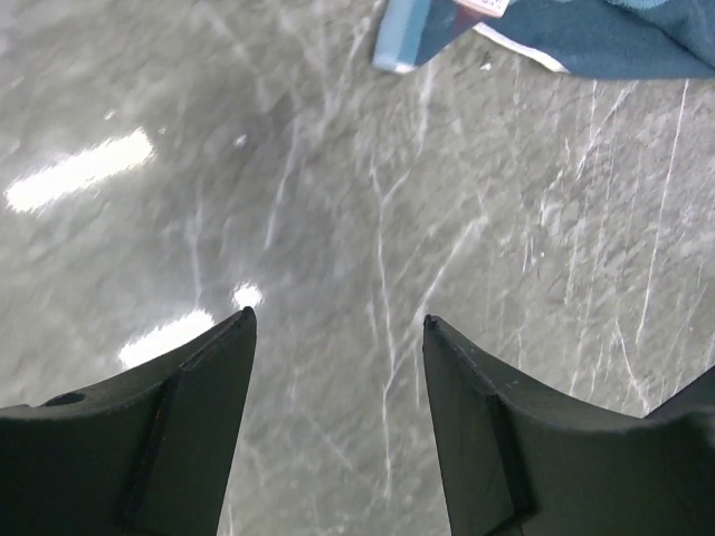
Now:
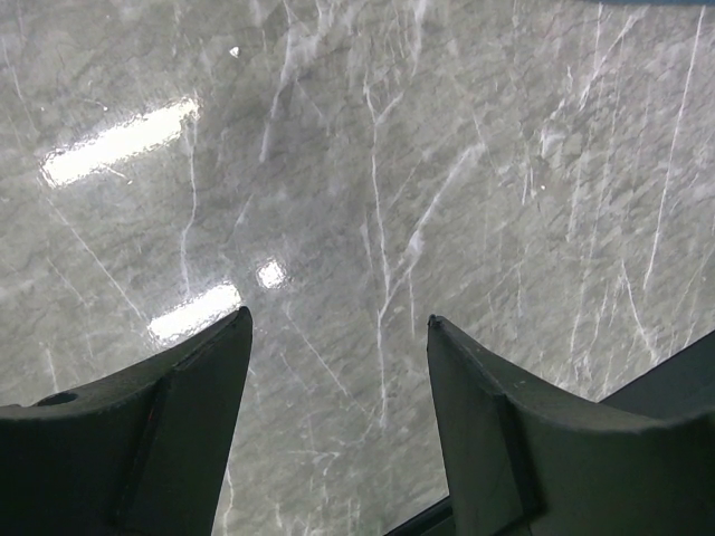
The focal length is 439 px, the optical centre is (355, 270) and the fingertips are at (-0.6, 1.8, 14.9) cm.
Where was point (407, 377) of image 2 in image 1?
[411, 447]
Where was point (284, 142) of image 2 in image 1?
[290, 227]
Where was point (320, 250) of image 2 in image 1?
[325, 330]
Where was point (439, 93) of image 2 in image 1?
[444, 170]
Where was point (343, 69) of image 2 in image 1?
[350, 152]
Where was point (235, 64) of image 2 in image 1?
[241, 152]
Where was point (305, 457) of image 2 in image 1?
[310, 534]
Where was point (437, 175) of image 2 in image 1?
[442, 250]
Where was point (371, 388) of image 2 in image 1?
[376, 461]
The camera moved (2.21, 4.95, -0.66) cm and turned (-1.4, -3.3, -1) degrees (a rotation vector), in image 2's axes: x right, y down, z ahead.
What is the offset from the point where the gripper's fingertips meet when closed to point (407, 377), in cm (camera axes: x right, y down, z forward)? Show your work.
In image 1: (411, 447)
Lens distortion: small
Corrected for the turn = (411, 447) rotated by (1.4, 3.3, 1) degrees = (433, 437)
Shift in y = 437 - 377 = 60 px
Pixels from centre = 437 - 270 = 167 px
Depth = (focal length × move down - pixels from centre × move ahead) / shift = (439 × 4.95 - 167 × (-0.66)) / 60 = (2173.05 - (-110.22)) / 60 = 2283.27 / 60 = 38.1 cm
Right of the camera = (x - centre x) × depth / focal length = (407 - 355) × 38.1 / 439 = 4.5 cm
Down from the camera = (y - centre y) × depth / focal length = (377 - 270) × 38.1 / 439 = 9.3 cm
Offset = (right, down, depth) - fingertips = (4.5, 9.3, 38.1) - (-0.6, 1.8, 14.9) = (5.1, 7.5, 23.2) cm
Between the fingers? no
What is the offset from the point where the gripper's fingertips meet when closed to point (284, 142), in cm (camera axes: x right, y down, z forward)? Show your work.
In image 1: (290, 227)
Lens distortion: small
Corrected for the turn = (290, 227) rotated by (1.4, 3.3, 1) degrees = (316, 216)
Shift in y = 216 - 142 = 74 px
Pixels from centre = 216 - 270 = -54 px
Depth = (focal length × move down - pixels from centre × move ahead) / shift = (439 × 4.95 - (-54) × (-0.66)) / 74 = (2173.05 - 35.64) / 74 = 2137.41 / 74 = 28.9 cm
Right of the camera = (x - centre x) × depth / focal length = (284 - 355) × 28.9 / 439 = -4.7 cm
Down from the camera = (y - centre y) × depth / focal length = (142 - 270) × 28.9 / 439 = -8.4 cm
Offset = (right, down, depth) - fingertips = (-4.7, -8.4, 28.9) - (-0.6, 1.8, 14.9) = (-4.1, -10.2, 14.0) cm
Between the fingers? no
